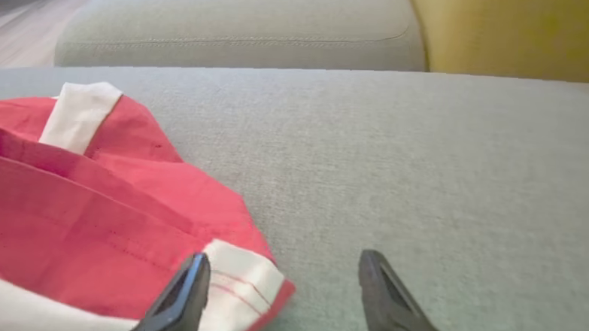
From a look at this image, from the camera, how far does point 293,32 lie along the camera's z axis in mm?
537

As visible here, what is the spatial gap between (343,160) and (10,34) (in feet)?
6.31

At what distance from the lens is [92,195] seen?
0.480 ft

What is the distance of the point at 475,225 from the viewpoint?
0.641 ft

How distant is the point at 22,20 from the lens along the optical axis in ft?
5.69

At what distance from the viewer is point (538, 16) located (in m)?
0.44

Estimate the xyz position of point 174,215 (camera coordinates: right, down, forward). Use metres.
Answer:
(-0.054, 0.022, 0.164)

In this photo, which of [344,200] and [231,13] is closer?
[344,200]

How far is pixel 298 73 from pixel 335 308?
248 mm

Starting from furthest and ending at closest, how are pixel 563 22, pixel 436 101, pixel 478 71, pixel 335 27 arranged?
pixel 335 27 → pixel 478 71 → pixel 563 22 → pixel 436 101

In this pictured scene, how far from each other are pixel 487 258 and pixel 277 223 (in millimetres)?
106

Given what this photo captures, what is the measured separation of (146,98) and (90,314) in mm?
230

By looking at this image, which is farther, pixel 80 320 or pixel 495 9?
pixel 495 9

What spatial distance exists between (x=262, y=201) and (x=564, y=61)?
43.9cm

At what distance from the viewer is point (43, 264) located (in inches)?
5.39

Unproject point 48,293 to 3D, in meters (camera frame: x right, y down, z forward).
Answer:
(-0.096, 0.049, 0.133)

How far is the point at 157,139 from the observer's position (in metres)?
0.23

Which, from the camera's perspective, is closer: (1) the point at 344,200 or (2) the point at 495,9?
(1) the point at 344,200

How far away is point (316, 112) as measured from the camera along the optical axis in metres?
0.29

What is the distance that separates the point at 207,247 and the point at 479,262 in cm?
13.0

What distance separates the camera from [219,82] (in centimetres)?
34.3

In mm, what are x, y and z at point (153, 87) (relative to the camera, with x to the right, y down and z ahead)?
(-123, -67, 334)

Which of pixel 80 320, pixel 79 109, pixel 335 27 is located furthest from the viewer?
pixel 335 27
